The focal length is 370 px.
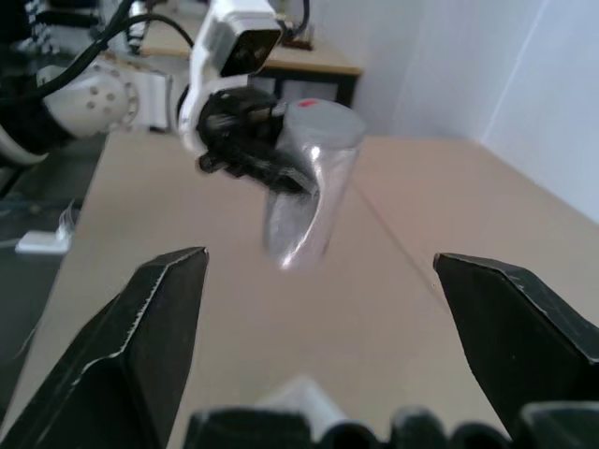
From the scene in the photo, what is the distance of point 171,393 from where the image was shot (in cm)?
7.3

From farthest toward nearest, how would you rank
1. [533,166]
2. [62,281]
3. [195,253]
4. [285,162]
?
[533,166] > [62,281] > [285,162] > [195,253]

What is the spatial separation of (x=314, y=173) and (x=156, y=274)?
168mm

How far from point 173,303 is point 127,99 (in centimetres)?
27.2

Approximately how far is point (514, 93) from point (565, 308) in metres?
0.846

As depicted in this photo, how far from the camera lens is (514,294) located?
2.79 inches

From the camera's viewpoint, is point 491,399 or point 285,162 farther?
point 285,162

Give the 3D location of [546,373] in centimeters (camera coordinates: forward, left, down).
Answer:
(6.3, -4.3, 2.6)

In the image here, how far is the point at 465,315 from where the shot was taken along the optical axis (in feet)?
0.280

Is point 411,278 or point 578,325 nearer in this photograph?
point 578,325

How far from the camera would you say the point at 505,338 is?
7.2 centimetres

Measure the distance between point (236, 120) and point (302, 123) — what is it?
49mm

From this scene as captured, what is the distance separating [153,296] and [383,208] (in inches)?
20.30

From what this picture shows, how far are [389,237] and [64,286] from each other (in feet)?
1.248

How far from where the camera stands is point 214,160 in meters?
0.266

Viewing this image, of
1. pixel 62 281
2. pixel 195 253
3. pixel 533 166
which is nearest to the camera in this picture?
pixel 195 253

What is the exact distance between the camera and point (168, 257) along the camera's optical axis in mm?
83

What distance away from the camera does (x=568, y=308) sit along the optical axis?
66 mm

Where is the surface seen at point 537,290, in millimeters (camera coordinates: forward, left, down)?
(70, -46, 13)

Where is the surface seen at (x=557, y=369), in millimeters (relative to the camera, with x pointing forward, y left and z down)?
(61, -44, 24)

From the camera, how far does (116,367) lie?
57mm

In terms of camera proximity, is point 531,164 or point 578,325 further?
point 531,164

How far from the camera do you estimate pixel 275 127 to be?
0.259 meters
